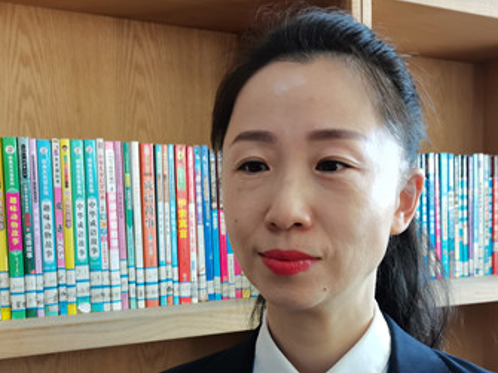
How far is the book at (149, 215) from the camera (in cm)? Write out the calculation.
Edges: (146, 143), (152, 307)
Physical size ≈ 25.6 cm
Size in the image = √((152 − 146)² + (307 − 143)²) = 164 px
Focal length ≈ 670 px
Distance from the camera = focal length × physical size / size in the image = 670 × 25.6 / 164 = 104.6 cm
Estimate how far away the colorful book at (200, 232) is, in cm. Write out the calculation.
Edges: (197, 146), (203, 301)
Physical size ≈ 25.4 cm
Size in the image = √((203 − 197)² + (301 − 146)²) = 155 px
Distance from the camera = focal length × physical size / size in the image = 670 × 25.4 / 155 = 109.8 cm
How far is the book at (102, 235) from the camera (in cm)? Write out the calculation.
Edges: (100, 139), (106, 311)
Physical size ≈ 26.1 cm
Size in the image = √((106 − 100)² + (311 − 139)²) = 172 px
Distance from the camera = focal length × physical size / size in the image = 670 × 26.1 / 172 = 101.7 cm
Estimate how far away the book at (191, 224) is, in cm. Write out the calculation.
Edges: (189, 146), (194, 303)
Physical size ≈ 25.5 cm
Size in the image = √((194 − 189)² + (303 − 146)²) = 157 px
Distance from the camera = focal length × physical size / size in the image = 670 × 25.5 / 157 = 108.8 cm
